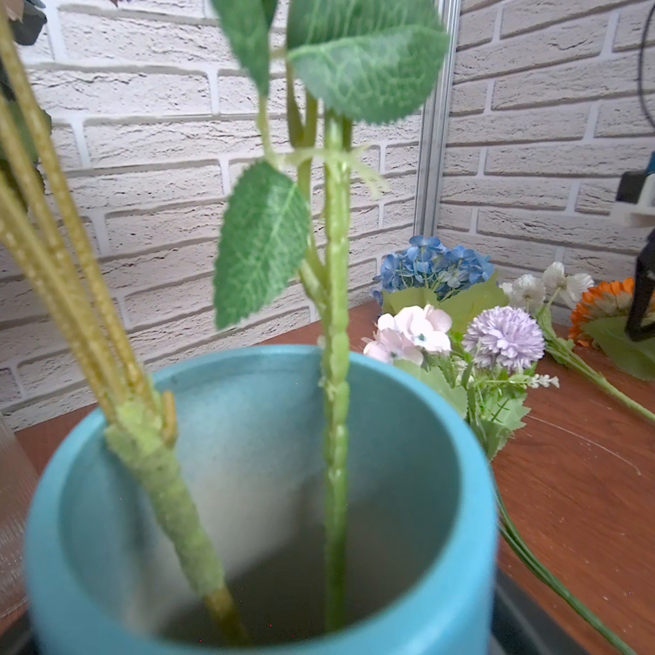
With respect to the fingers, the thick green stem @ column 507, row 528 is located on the right.
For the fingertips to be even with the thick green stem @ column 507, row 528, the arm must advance 12 centimeters.
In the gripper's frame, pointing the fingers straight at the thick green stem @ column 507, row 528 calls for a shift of 17 centimeters to the right and 15 centimeters down.
